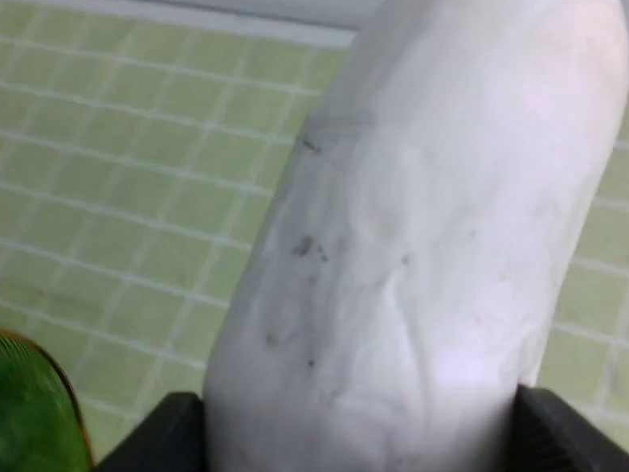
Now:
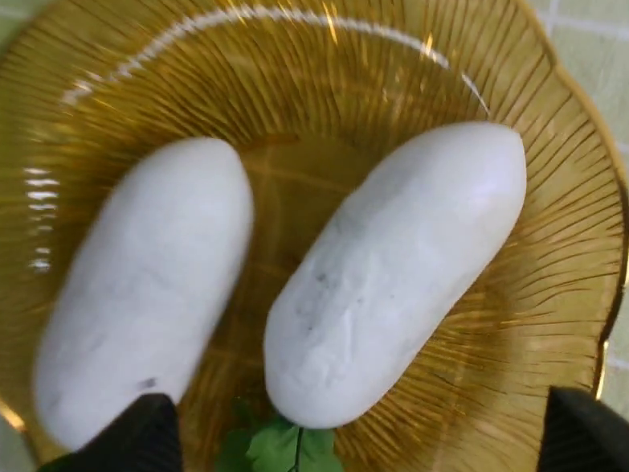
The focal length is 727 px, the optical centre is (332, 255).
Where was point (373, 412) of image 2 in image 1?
out of view
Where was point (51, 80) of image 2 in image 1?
out of view
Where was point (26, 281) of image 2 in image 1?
out of view
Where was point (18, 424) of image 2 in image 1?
out of view
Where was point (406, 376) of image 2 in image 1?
out of view
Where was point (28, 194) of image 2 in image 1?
out of view
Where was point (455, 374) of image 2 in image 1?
out of view
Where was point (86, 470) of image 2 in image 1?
on the gripper
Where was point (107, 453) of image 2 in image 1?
on the gripper
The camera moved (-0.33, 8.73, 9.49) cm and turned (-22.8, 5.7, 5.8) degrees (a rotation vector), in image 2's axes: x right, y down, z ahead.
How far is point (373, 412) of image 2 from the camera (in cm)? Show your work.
Match in image 1: out of view, so can't triangulate
Depth by eye ~ 29.9 cm
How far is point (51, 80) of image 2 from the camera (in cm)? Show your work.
Match in image 1: out of view, so can't triangulate
Depth by eye ~ 28.6 cm
